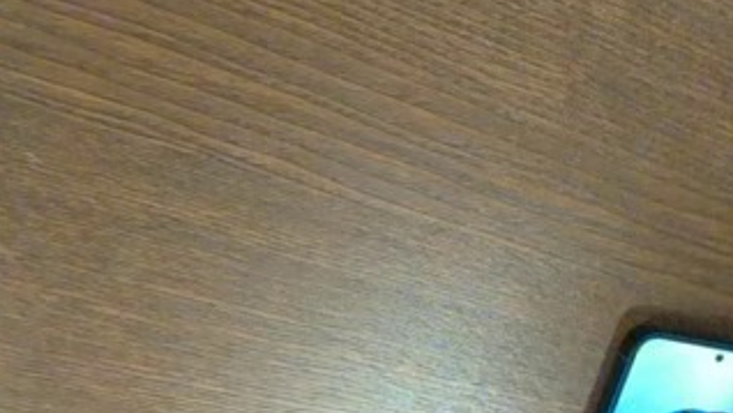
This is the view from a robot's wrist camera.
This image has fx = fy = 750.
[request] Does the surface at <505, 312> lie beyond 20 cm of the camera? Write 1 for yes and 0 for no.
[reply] 1
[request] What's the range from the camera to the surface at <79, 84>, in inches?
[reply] I'd say 8.3 in.
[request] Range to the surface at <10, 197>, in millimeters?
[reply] Somewhere near 215 mm.
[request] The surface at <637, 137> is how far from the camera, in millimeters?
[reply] Estimated at 265 mm.
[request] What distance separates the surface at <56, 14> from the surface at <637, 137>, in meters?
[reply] ~0.193 m
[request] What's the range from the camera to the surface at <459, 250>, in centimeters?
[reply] It's about 25.9 cm away.
